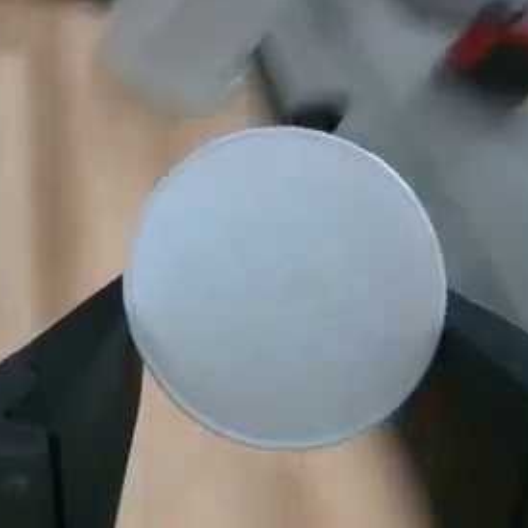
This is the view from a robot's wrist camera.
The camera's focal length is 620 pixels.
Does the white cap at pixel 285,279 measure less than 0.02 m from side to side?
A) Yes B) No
B)
